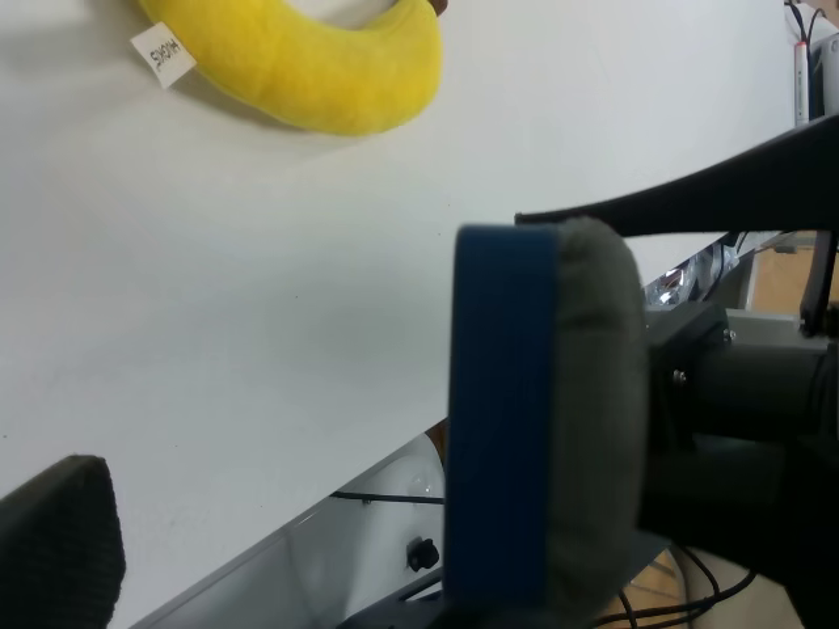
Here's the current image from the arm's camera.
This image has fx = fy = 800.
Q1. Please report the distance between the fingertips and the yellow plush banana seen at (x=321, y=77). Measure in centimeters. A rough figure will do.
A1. 26cm

